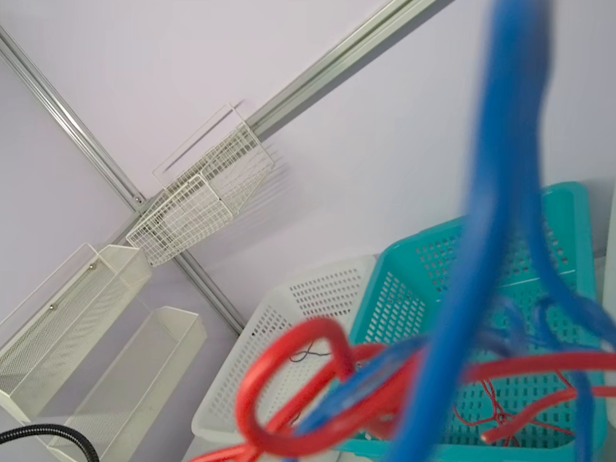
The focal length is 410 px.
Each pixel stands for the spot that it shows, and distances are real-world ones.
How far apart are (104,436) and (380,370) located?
786mm

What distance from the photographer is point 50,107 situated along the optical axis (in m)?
0.805

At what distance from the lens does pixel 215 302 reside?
997 millimetres

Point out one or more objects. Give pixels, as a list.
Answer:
- blue cable (502, 155)

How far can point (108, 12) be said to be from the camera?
660 mm

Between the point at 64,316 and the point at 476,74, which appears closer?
the point at 476,74

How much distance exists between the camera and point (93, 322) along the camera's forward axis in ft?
2.036

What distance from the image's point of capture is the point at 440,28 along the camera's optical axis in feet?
1.794

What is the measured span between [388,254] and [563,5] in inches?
13.57

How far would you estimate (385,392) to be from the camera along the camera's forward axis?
0.225 feet

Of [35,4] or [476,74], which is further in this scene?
[35,4]

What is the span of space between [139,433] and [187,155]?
49.5 cm

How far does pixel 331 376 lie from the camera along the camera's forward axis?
0.080 meters

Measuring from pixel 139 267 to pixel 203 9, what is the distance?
16.51 inches

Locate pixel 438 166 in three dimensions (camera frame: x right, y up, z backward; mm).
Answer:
(172, 83, -648)

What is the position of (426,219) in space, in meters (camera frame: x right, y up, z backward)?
(0.171, 0.014, -0.703)

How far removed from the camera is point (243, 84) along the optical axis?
0.664 metres
